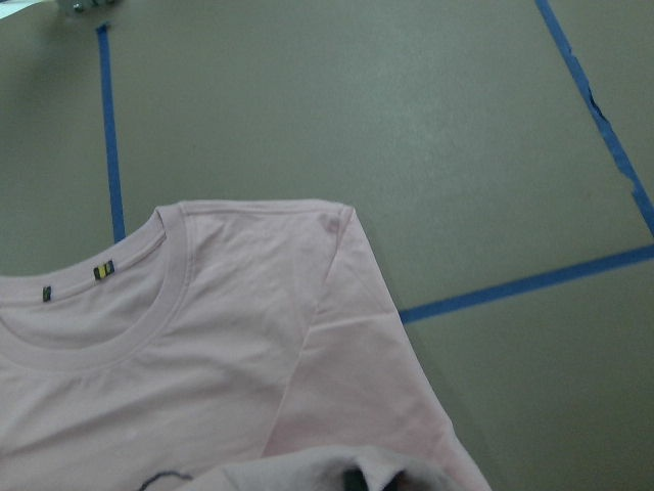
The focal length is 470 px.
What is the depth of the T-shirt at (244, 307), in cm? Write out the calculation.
Actual span ≈ 19.5 cm
Opposite edges: (244, 202), (244, 463)
Span in the image = 463 − 202 = 261 px
Distance = focal length × actual span / span in the image = 470 × 19.5 / 261 = 35.1 cm
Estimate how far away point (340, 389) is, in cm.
33.0
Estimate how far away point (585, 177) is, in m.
0.359
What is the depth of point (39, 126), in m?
0.436
